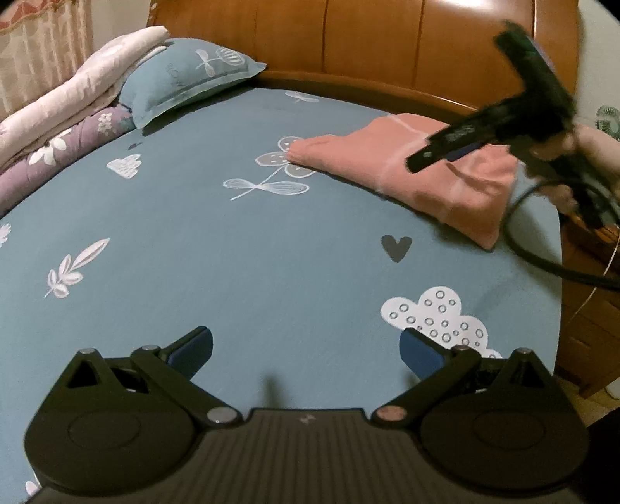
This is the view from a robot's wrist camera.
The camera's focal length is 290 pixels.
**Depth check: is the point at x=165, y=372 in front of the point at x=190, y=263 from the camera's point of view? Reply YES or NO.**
YES

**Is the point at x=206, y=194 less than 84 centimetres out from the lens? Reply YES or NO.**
YES

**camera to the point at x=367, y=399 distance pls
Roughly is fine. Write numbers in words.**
twenty centimetres

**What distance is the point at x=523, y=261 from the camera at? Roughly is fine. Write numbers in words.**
twenty-eight centimetres

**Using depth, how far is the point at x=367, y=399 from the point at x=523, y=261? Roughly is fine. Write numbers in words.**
twenty-six centimetres

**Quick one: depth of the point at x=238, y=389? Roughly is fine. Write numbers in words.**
twenty centimetres

